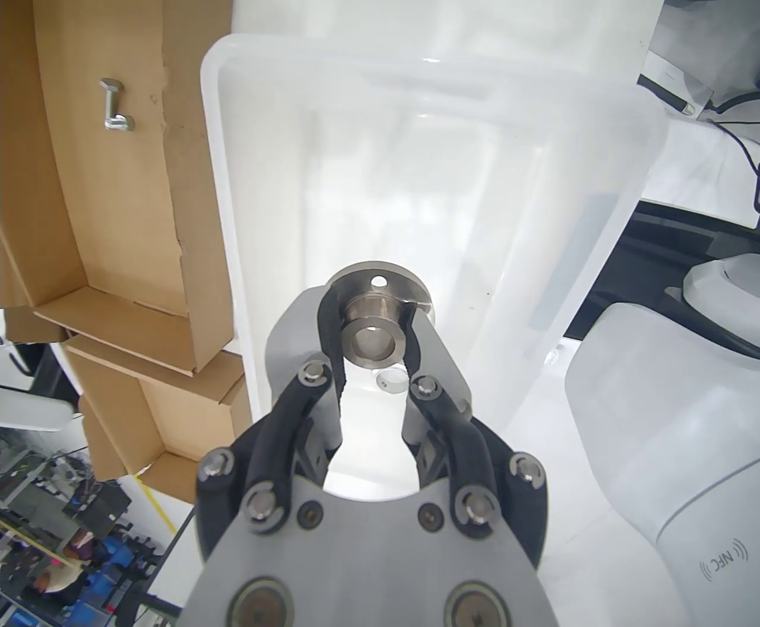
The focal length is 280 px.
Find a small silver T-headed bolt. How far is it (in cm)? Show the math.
Location: (110, 98)
Edges: (114, 79), (119, 130)
Span in pixels = √((119 − 114)² + (130 − 79)²) = 51 px
Actual span ≈ 3.8 cm
Depth = focal length × actual span ÷ span in pixels = 280 × 3.8 ÷ 51 = 20.9 cm
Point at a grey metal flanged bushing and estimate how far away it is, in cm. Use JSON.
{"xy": [372, 340], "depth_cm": 13.0}
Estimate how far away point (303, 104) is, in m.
0.199
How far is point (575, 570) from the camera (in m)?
1.783
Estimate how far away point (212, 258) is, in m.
0.246
